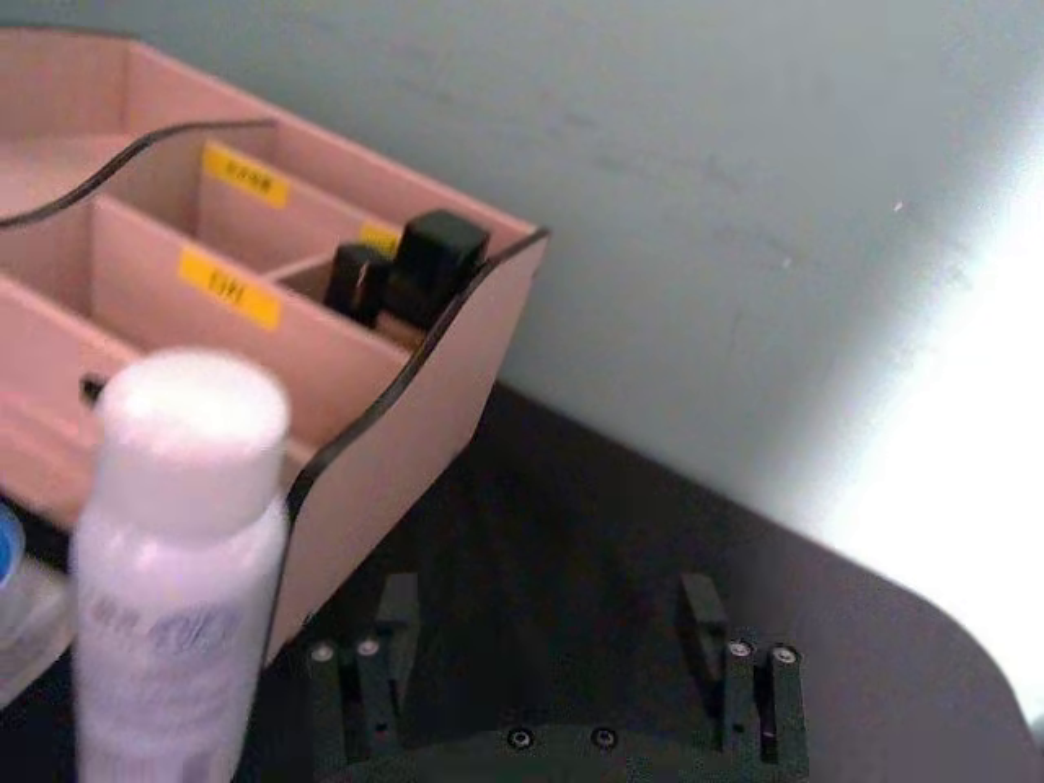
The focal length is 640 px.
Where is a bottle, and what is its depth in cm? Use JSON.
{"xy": [180, 539], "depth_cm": 12.9}
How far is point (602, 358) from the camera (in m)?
0.45
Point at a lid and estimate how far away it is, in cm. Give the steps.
Location: (193, 416)
Edges: (184, 535), (197, 350)
Span in the image = √((197 - 184)² + (535 - 350)²) = 185 px
Physical span ≈ 3.9 cm
Distance from the camera = focal length × physical span / span in the image = 640 × 3.9 / 185 = 13.5 cm
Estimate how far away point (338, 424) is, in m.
0.27
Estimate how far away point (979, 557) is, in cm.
41.6
